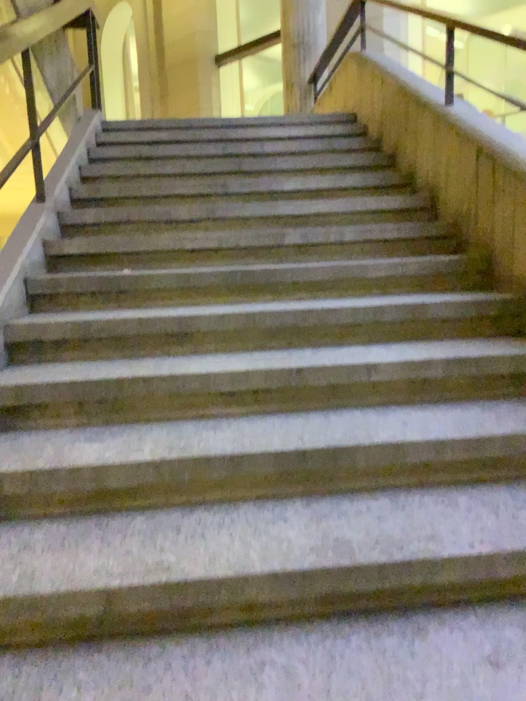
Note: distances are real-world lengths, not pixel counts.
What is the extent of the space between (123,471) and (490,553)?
95 centimetres

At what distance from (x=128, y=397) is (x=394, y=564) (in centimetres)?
99

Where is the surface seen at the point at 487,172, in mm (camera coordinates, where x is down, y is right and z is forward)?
(-733, 972, 2500)

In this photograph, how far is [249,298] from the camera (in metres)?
2.43

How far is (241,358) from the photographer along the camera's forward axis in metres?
1.98

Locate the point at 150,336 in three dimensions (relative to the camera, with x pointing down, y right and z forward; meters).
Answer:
(-0.02, -0.42, 2.19)

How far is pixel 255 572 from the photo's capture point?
127 centimetres

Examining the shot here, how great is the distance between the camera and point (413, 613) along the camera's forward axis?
4.22ft

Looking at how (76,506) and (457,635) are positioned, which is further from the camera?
(76,506)

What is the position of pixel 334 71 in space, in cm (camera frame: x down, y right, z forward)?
(-226, 60, 484)

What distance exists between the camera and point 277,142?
4008 millimetres

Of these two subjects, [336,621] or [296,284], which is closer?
[336,621]

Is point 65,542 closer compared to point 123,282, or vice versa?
point 65,542

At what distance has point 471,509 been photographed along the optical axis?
144 cm

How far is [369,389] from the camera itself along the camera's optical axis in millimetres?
1939

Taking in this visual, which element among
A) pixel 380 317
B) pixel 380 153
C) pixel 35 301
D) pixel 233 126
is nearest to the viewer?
pixel 380 317

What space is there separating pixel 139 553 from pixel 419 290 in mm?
1580

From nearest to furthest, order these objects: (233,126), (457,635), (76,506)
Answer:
1. (457,635)
2. (76,506)
3. (233,126)

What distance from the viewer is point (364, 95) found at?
4.35m

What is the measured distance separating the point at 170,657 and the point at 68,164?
8.68ft

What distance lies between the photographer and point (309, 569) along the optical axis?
1274 millimetres

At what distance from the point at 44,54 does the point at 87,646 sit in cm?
362

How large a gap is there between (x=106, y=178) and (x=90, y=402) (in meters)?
1.96
